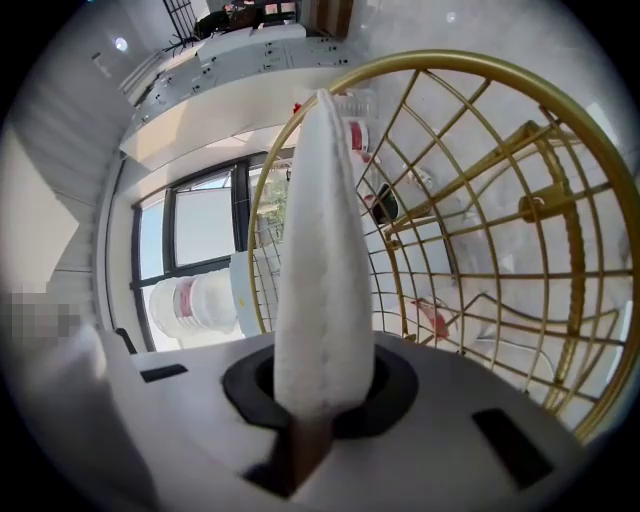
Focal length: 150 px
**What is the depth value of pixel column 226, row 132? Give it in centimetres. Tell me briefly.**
Measured from the camera, pixel column 226, row 132 is 78.4 centimetres away.

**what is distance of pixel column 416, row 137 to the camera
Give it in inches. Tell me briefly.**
The depth of pixel column 416, row 137 is 20.1 inches.

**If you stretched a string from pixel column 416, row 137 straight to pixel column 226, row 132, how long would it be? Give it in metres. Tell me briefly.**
A string stretched from pixel column 416, row 137 to pixel column 226, row 132 would measure 1.187 metres.

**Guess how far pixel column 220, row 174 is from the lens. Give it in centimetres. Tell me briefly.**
The z-distance from the camera to pixel column 220, row 174 is 111.0 centimetres.

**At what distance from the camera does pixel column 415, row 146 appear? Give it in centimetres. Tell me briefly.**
Looking through the camera, pixel column 415, row 146 is about 53.7 centimetres away.

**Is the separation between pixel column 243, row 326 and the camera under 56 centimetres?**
yes

